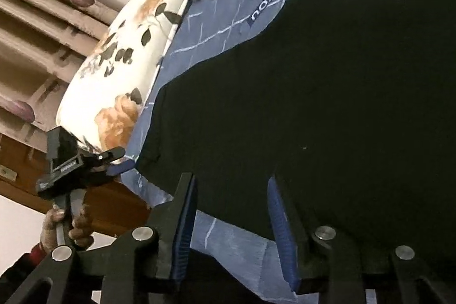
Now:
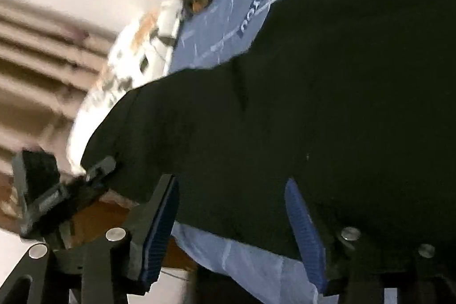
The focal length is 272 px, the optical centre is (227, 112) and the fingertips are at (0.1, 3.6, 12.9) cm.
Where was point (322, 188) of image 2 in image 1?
[309, 185]
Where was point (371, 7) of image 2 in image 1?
[383, 18]
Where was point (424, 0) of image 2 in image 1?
[432, 21]
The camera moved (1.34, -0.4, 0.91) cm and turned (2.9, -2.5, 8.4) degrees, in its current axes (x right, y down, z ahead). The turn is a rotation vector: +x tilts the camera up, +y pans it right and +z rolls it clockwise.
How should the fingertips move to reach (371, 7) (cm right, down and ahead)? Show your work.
Match in image 1: (383, 18)
Lens distortion: too large to triangulate
Depth by eye ≈ 15.2 cm
Right of the camera ≈ 9.5 cm
Down from the camera ≈ -7.0 cm
Offset = (right, down, depth) - fingertips = (9.5, -7.0, 15.2) - (0.1, 3.6, 12.9) = (9.4, -10.6, 2.3) cm
Between the fingers? no
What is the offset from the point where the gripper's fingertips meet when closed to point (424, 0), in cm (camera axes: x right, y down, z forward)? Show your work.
Match in image 1: (432, 21)
Lens distortion: too large to triangulate
Depth by eye ≈ 11.8 cm
Right of the camera ≈ 11.5 cm
Down from the camera ≈ -6.5 cm
Offset = (right, down, depth) - fingertips = (11.5, -6.5, 11.8) - (0.1, 3.6, 12.9) = (11.4, -10.1, -1.1) cm
Between the fingers? no
